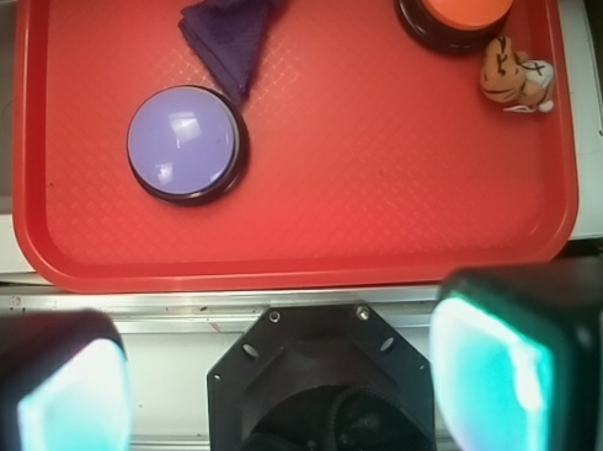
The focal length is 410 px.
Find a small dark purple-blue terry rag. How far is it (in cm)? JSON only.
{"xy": [236, 17], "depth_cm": 28.6}
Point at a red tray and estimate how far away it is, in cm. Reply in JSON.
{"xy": [403, 208], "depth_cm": 29.6}
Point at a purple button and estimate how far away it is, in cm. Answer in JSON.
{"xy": [183, 143], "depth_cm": 26.7}
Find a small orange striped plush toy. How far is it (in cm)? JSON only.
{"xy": [513, 75], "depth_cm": 27.0}
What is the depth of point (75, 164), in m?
0.29
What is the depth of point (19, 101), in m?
0.28
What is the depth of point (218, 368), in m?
0.25
